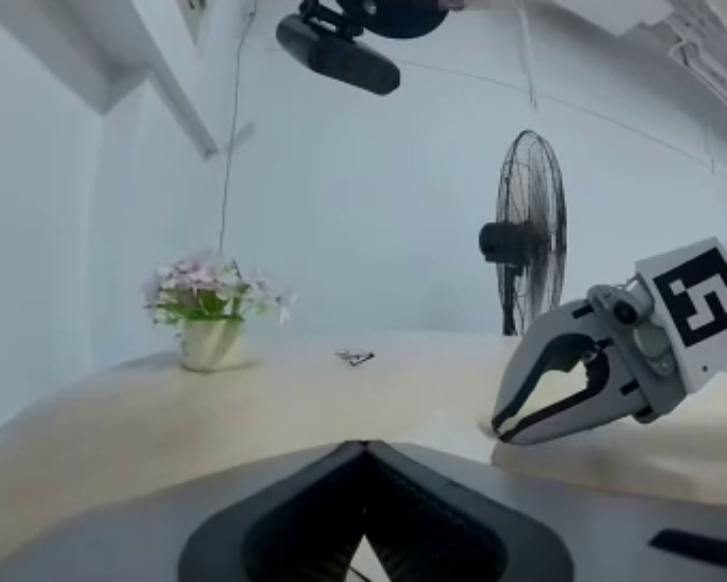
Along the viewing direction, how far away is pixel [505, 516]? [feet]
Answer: Its depth is about 0.2 feet.
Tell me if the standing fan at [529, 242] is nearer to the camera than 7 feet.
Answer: Yep.
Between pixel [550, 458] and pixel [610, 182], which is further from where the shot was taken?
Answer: Looks like pixel [610, 182].
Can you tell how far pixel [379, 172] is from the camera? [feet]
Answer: The depth is 5.2 feet.
